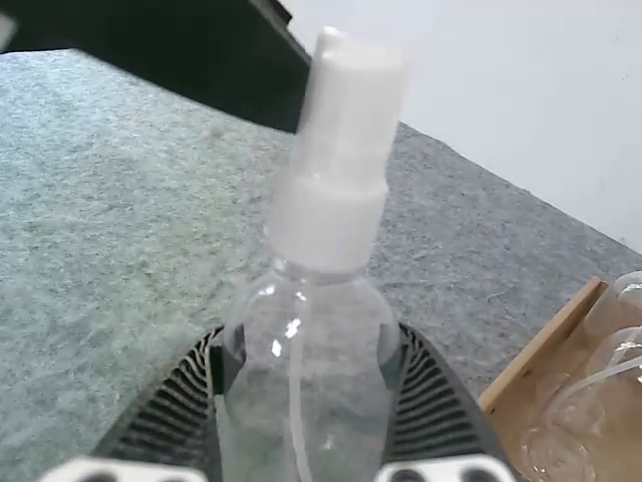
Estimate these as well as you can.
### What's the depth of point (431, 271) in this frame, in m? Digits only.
0.312

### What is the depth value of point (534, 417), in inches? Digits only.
9.6

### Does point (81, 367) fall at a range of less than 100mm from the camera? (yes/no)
No.

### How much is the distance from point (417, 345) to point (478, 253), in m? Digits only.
0.241

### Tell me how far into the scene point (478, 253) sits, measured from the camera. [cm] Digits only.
33.7

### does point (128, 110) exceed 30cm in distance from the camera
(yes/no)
Yes.

